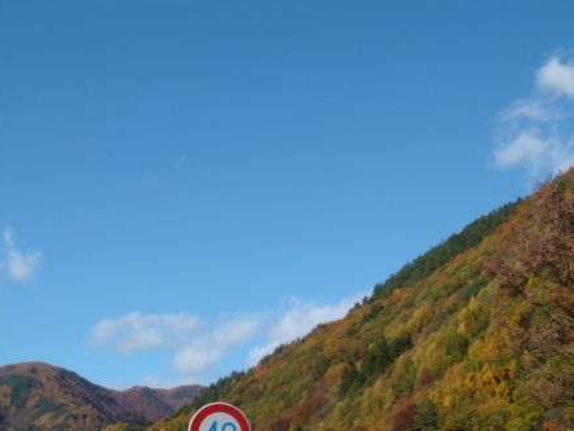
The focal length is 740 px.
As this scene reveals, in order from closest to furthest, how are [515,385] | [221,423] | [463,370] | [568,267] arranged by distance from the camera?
[221,423], [568,267], [515,385], [463,370]

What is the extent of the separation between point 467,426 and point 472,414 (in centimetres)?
113

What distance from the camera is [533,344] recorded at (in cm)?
2258

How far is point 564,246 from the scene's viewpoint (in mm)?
21913

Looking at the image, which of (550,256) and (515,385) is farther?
(515,385)

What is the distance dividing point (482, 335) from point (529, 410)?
28839 mm

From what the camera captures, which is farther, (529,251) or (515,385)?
(515,385)

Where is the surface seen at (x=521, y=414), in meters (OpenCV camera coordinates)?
(16.36, 13.90, 52.19)

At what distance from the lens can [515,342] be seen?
990 inches

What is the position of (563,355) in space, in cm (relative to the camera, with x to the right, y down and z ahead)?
(776, 393, 2109)

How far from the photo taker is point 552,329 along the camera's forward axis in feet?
72.1

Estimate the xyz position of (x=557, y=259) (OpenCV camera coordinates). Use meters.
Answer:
(7.86, 1.28, 21.81)

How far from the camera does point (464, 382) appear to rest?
7159cm

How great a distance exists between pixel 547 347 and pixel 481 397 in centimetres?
4878

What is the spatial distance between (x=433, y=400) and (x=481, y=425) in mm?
10263

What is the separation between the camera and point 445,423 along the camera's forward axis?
2691 inches

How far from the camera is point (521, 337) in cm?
2339

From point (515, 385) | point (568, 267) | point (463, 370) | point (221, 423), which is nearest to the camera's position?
point (221, 423)

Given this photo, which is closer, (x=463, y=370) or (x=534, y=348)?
(x=534, y=348)

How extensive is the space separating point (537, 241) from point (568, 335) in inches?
116

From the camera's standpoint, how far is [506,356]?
2469cm

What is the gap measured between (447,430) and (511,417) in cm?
1214

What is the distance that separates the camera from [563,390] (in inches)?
867
